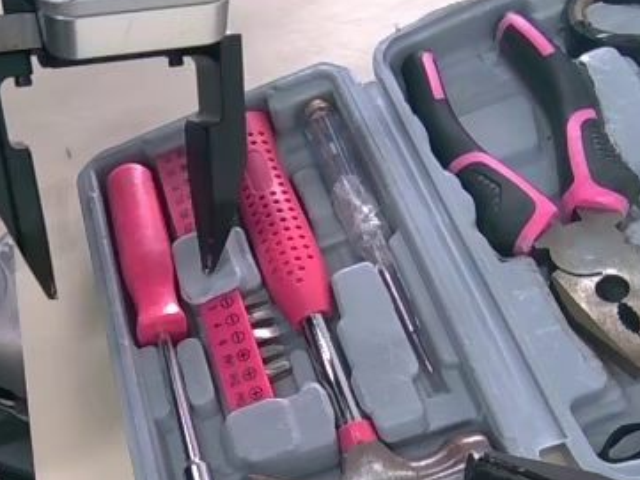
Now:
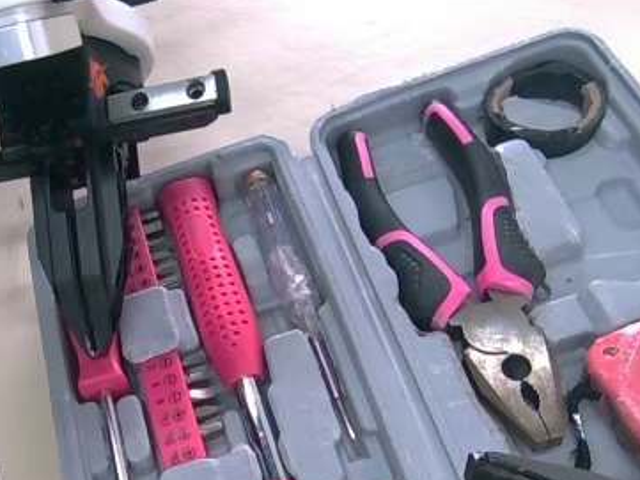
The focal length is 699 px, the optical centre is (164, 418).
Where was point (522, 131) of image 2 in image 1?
[609, 38]
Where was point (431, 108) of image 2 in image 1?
[506, 21]
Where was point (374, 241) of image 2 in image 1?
[448, 166]
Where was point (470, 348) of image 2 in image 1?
[559, 271]
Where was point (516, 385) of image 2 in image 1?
[613, 307]
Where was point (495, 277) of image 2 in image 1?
[585, 193]
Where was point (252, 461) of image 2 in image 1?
[323, 400]
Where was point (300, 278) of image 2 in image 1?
[368, 209]
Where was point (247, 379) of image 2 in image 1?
[314, 316]
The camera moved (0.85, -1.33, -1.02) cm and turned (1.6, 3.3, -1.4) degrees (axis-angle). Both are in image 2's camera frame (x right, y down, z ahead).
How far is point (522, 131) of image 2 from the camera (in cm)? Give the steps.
Match in image 1: (609, 38)
Lens distortion: too large to triangulate
Depth by eye ≈ 26.8 cm
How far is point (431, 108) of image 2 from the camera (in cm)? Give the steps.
Match in image 1: (506, 21)
Lens distortion: too large to triangulate
Depth by eye ≈ 28.0 cm
